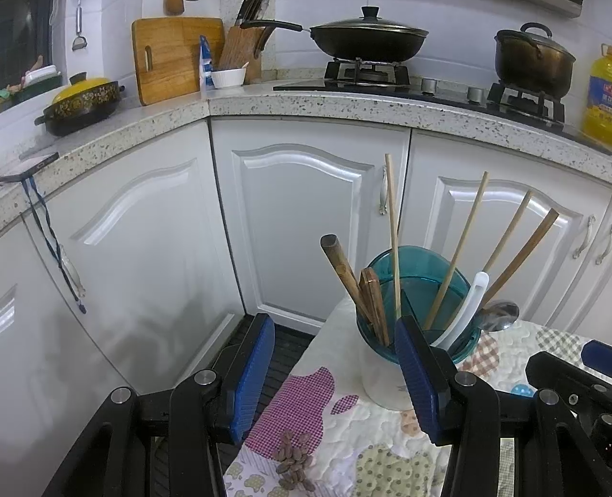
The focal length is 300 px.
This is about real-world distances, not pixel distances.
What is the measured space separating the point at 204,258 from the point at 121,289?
0.27 meters

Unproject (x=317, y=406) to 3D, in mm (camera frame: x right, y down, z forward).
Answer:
(9, 172, 289)

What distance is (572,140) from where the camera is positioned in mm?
348

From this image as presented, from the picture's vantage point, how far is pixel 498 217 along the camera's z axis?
1.569ft

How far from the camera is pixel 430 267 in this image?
0.28m

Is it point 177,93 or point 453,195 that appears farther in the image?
point 177,93

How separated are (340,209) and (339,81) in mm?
362

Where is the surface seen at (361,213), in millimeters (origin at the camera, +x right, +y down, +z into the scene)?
(114, -73, 604)

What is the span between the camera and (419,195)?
52.9 cm

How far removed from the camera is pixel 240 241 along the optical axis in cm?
80.3

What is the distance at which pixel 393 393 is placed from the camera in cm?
24.9

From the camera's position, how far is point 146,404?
7.2cm

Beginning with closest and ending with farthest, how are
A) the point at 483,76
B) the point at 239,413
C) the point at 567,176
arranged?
the point at 239,413 < the point at 567,176 < the point at 483,76

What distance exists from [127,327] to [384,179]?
0.59m

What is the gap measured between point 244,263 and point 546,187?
0.78 metres

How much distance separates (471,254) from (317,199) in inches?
13.79

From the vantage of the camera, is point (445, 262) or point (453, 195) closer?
point (445, 262)

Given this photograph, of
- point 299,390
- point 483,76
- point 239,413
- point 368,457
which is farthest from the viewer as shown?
point 483,76

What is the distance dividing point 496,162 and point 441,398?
1.654ft

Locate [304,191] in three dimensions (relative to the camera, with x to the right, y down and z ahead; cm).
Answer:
(-0.3, -12.3, 62.9)

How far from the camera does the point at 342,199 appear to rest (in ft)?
1.98

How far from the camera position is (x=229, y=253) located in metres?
0.85

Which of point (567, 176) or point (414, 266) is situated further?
point (567, 176)
